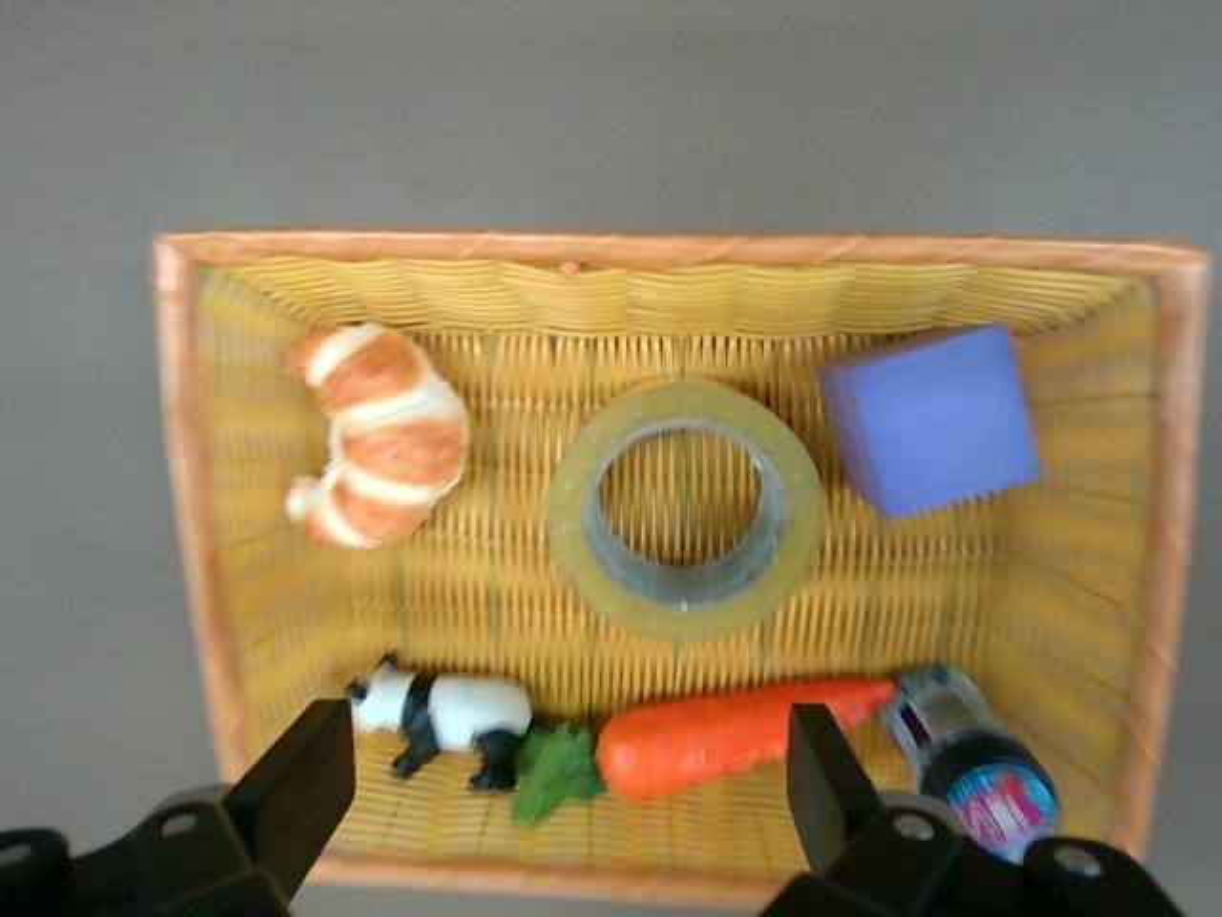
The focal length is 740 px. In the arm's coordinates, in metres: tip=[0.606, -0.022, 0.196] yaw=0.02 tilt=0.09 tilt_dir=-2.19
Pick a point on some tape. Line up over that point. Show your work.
Tape: pixel (736, 591)
Going straight down, the gripper lands at: (614, 542)
Gap right in the image ≈ 0.053 m
Gap up in the image ≈ -0.016 m
Image right, in the arm's axes = (cos(yaw), sin(yaw)) = (cos(0.02), sin(0.02)) = (1.000, 0.020)
Image up, in the arm's axes = (-sin(yaw), cos(yaw)) = (-0.020, 1.000)
Move = gap right · image right + gap up · image up = 0.053 · (1.000, 0.020) + (-0.016) · (-0.020, 1.000) = (0.053, -0.015) m
New position = tip + move = (0.606, -0.022) + (0.053, -0.015) = (0.659, -0.037) m
Length of the move = √(0.053² + (-0.015)²) = 0.055 m
Lined up to begin with (within 0.02 m)? 0.055 ≥ 0.02, so no
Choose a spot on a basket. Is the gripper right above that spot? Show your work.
Basket: pixel (1041, 587)
Going straight down, the gripper lands at: (614, 542)
Gap right in the image ≈ 0.193 m
Gap up in the image ≈ -0.024 m
Image right, in the arm's axes = (cos(yaw), sin(yaw)) = (cos(0.02), sin(0.02)) = (1.000, 0.020)
Image up, in the arm's axes = (-sin(yaw), cos(yaw)) = (-0.020, 1.000)
Move = gap right · image right + gap up · image up = 0.193 · (1.000, 0.020) + (-0.024) · (-0.020, 1.000) = (0.193, -0.020) m
New position = tip + move = (0.606, -0.022) + (0.193, -0.020) = (0.799, -0.042) m
Length of the move = √(0.193² + (-0.020)²) = 0.194 m
Lined up (within 0.02 m)? 0.194 ≥ 0.02, so no
